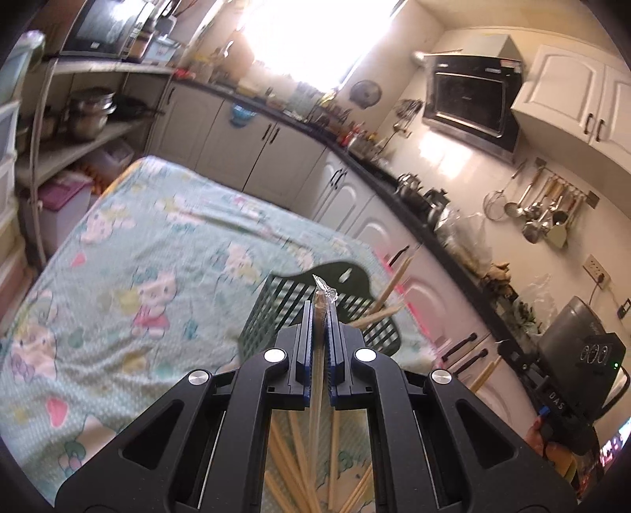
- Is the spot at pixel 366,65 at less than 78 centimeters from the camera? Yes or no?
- No
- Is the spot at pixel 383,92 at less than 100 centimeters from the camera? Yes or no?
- No
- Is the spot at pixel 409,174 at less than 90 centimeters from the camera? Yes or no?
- No
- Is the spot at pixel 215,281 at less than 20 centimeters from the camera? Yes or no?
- No
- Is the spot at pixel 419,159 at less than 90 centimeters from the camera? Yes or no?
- No
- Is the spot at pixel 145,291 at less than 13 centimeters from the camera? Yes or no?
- No
